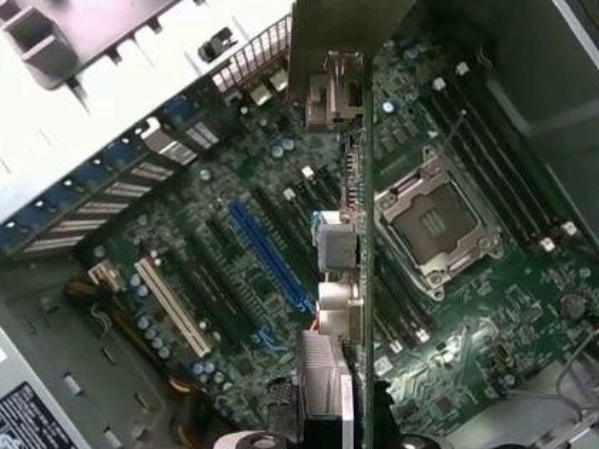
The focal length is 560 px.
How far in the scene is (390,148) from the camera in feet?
1.39

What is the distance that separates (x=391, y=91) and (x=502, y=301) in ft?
0.59

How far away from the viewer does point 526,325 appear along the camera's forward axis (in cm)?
43.0

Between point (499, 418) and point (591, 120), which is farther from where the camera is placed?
point (499, 418)

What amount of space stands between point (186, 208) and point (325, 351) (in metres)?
0.30

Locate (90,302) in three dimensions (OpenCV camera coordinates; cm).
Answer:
(-14.6, 5.5, 38.9)

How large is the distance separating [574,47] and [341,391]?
0.25 m

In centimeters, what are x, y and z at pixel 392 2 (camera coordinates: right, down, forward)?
(1.6, -3.9, 9.8)

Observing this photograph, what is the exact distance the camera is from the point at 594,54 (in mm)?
281

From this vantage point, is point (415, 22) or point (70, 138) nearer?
point (70, 138)

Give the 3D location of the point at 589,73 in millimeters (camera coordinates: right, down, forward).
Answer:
(152, -79, 295)

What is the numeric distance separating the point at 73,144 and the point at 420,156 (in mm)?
253

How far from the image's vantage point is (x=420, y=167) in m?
0.42

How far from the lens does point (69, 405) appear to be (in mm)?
293

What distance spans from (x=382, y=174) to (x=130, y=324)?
22.1 centimetres

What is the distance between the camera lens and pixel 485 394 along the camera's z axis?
431mm

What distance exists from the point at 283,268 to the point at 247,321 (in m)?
0.05

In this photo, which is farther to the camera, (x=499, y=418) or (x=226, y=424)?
(x=499, y=418)

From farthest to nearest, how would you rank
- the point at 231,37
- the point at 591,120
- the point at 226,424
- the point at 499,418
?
1. the point at 499,418
2. the point at 226,424
3. the point at 591,120
4. the point at 231,37

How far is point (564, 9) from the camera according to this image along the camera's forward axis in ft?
0.92

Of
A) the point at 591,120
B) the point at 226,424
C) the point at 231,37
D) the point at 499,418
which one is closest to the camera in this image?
the point at 231,37

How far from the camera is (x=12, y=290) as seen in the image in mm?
316

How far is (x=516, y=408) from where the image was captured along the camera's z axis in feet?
1.43
